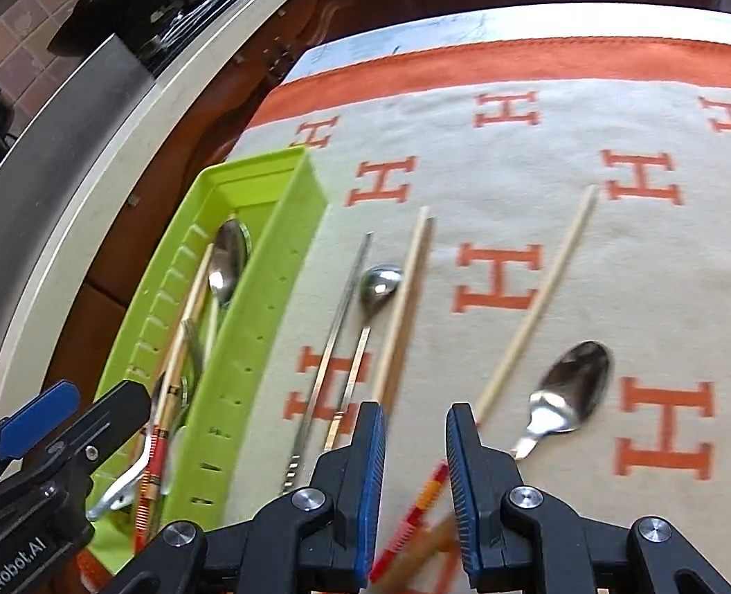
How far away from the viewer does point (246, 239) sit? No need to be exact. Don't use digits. twenty-nine centimetres
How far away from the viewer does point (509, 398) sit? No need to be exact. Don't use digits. nineteen centimetres
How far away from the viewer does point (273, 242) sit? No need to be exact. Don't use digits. twenty-five centimetres
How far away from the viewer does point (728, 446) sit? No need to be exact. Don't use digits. thirteen centimetres
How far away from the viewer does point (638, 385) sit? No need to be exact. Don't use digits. sixteen centimetres
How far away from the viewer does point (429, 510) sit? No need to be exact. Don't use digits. eighteen centimetres
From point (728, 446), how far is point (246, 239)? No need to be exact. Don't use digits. thirty-one centimetres
